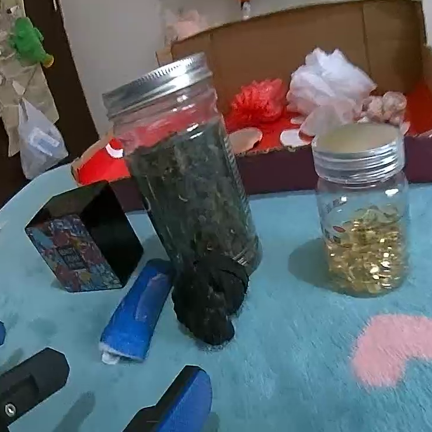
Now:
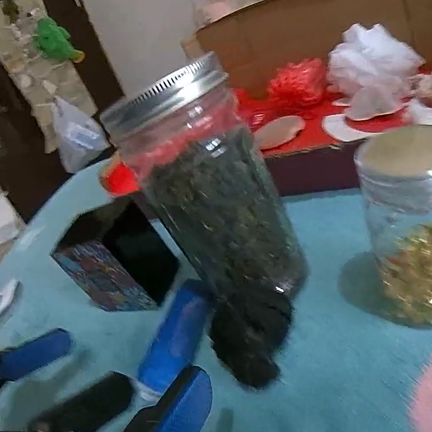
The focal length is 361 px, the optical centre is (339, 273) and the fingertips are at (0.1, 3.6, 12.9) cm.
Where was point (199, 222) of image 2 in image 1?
[175, 194]
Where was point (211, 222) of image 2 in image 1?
[185, 194]
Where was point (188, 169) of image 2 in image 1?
[170, 147]
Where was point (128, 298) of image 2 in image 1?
[93, 276]
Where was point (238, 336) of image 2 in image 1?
[201, 292]
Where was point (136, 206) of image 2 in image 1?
[111, 190]
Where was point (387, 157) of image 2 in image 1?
[337, 145]
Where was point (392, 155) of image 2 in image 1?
[341, 143]
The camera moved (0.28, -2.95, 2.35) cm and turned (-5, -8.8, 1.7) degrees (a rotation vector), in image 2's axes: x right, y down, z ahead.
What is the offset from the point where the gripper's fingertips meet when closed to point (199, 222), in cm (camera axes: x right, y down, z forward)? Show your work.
In image 1: (175, 194)
Lens distortion: too large to triangulate
Depth ≈ 14.4 cm
Right of the camera ≈ -5.9 cm
Down from the camera ≈ -2.2 cm
Offset = (right, down, depth) - fingertips = (-5.9, -2.2, 14.4) - (0.1, 3.6, 12.9) = (-6.0, -5.8, 1.5) cm
Between the fingers? no
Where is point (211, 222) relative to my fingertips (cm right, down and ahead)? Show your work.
In image 1: (185, 194)
Lens distortion: too large to triangulate
Depth ≈ 14.5 cm
Right of the camera ≈ -5.4 cm
Down from the camera ≈ -2.1 cm
Offset = (right, down, depth) - fingertips = (-5.4, -2.1, 14.5) - (0.1, 3.6, 12.9) = (-5.5, -5.7, 1.6) cm
Between the fingers? no
